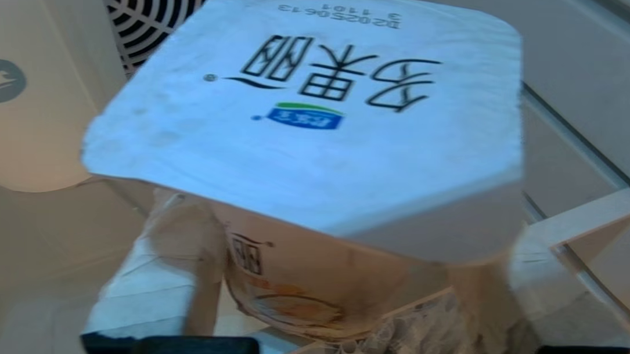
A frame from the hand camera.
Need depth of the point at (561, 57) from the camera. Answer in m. 0.271 m
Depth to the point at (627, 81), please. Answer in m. 0.233 m
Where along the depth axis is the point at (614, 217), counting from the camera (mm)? 236 mm
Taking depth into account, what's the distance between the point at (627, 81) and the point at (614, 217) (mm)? 83 mm
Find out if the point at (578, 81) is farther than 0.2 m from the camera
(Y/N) Y
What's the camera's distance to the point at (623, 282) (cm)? 26.5 cm
